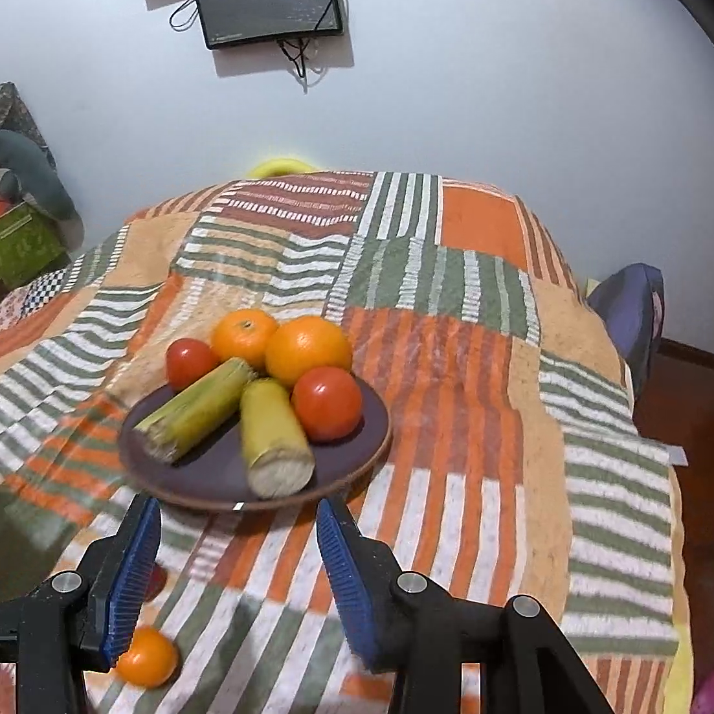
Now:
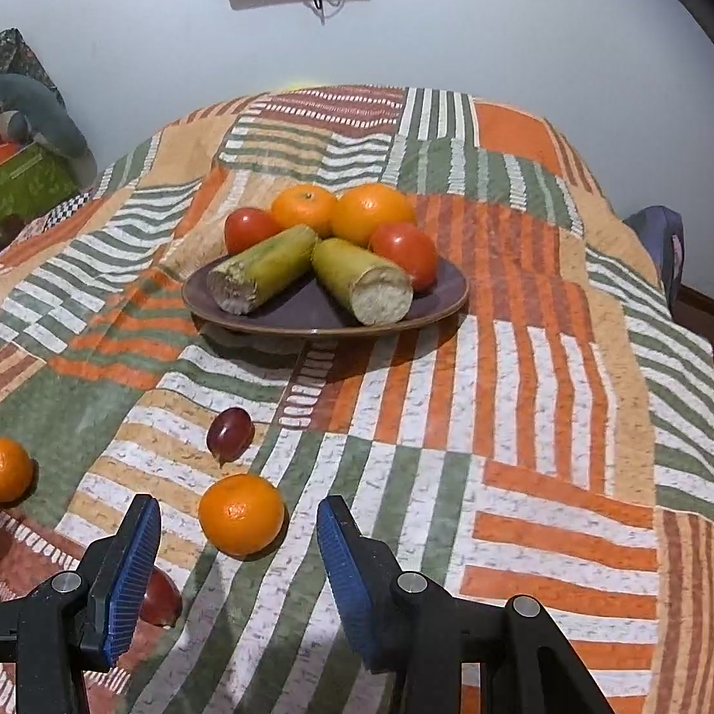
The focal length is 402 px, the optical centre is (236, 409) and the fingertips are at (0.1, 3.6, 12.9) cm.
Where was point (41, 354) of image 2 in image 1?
[0, 470]
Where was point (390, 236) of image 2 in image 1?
[313, 386]
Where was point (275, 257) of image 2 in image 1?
[198, 408]
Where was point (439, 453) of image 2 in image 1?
[321, 618]
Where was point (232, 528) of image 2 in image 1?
[131, 671]
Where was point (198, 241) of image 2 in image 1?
[143, 367]
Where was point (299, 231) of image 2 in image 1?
[232, 369]
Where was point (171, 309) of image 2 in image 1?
[111, 443]
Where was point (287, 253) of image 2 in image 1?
[212, 400]
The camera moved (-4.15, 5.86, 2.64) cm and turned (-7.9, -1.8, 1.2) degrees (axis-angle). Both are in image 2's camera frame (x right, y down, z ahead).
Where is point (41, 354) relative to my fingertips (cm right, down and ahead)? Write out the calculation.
In image 1: (0, 470)
Lens distortion: too large to triangulate
Estimated depth ≈ 28.8 cm
Right of the camera ≈ -15.3 cm
Down from the camera ≈ -4.4 cm
From the fingertips = (right, down, depth) - fingertips = (-15.3, -4.4, 28.8) - (0.1, 3.6, 12.9) = (-15.4, -8.0, 15.9) cm
Between the fingers? no
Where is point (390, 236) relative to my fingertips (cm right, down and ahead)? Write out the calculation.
In image 1: (313, 386)
Lens distortion: too large to triangulate
Estimated depth ≈ 22.5 cm
Right of the camera ≈ 9.9 cm
Down from the camera ≈ -11.0 cm
From the fingertips = (right, down, depth) - fingertips = (9.9, -11.0, 22.5) - (0.1, 3.6, 12.9) = (9.8, -14.6, 9.6) cm
Between the fingers? no
